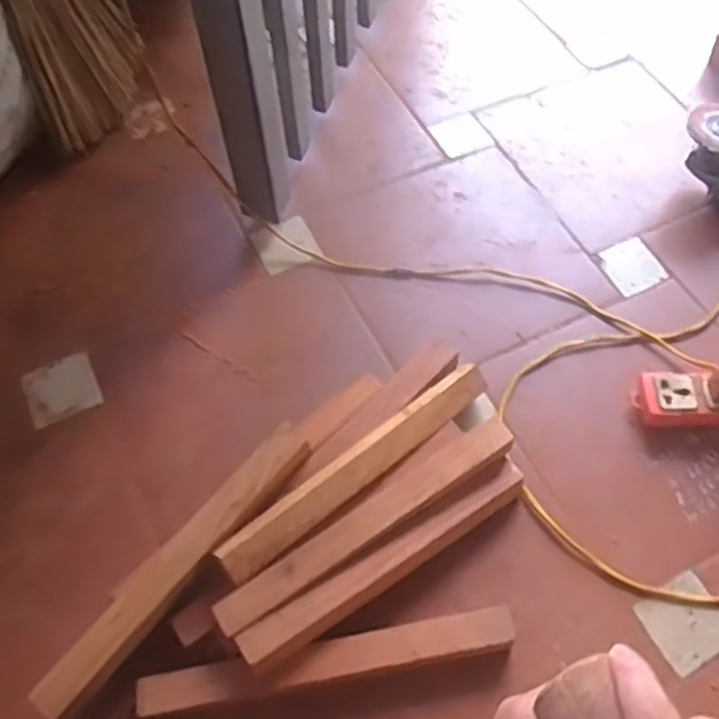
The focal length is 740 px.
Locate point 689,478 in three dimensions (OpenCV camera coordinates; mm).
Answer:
(360, 130, 784)

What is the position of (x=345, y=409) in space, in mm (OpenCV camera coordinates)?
(-14, 53, 799)

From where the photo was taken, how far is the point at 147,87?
1136 mm

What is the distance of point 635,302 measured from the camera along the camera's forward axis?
0.909 m

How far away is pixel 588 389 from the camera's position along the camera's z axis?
0.842m

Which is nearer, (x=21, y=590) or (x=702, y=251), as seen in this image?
(x=21, y=590)

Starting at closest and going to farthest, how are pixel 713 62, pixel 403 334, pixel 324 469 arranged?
pixel 324 469
pixel 403 334
pixel 713 62

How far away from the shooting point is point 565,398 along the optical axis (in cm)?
83.9

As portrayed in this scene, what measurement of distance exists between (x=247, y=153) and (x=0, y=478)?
0.438 m

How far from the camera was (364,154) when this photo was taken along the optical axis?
1045 mm

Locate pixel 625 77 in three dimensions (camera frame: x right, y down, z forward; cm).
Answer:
(42.1, -44.6, 112.6)

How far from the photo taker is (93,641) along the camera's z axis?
0.656 m

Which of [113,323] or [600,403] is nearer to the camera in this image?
[600,403]

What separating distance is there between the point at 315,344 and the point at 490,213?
31.0cm

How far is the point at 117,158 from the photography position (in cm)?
102.0

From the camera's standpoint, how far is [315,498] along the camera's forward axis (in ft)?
2.377

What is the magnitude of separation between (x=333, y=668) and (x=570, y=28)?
105.5 cm

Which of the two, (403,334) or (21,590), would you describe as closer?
(21,590)

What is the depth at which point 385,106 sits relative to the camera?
1102 millimetres

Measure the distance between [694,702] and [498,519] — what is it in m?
0.243

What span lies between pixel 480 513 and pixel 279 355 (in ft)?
0.958

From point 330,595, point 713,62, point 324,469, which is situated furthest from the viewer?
point 713,62

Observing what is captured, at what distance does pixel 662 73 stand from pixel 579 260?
0.455 m
